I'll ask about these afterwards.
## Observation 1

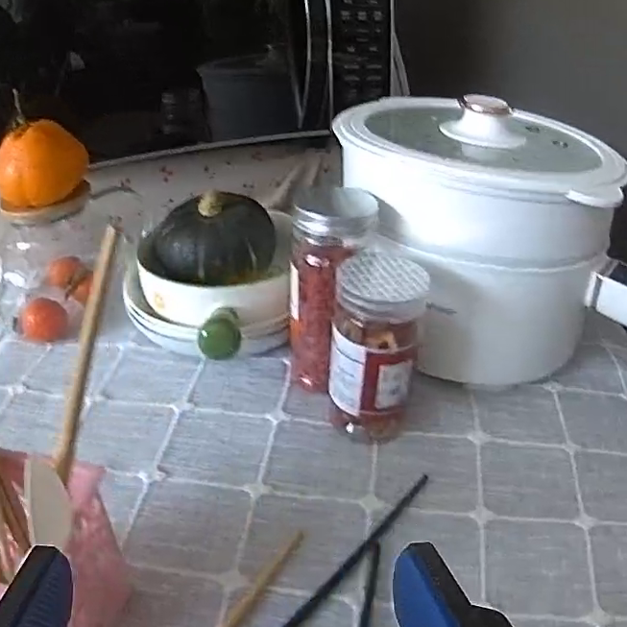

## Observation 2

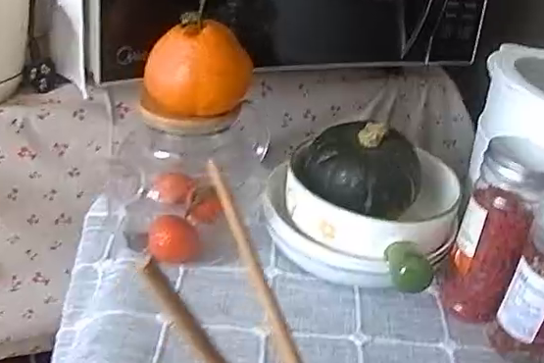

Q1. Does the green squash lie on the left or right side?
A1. right

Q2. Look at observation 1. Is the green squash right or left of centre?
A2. left

